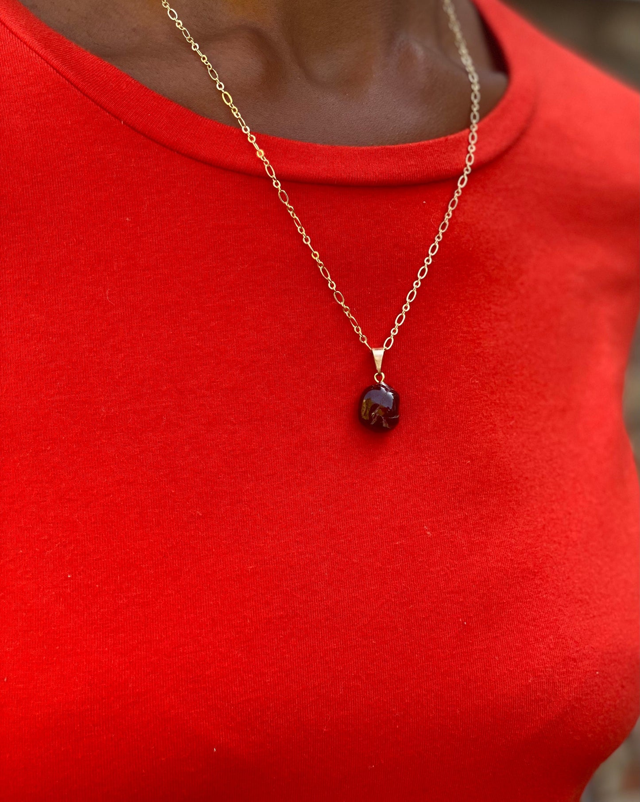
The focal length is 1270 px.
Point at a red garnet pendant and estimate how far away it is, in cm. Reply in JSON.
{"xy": [378, 401], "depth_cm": 39.8}
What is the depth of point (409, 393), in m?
0.41
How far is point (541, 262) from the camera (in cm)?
45.1
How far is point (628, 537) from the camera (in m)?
0.45
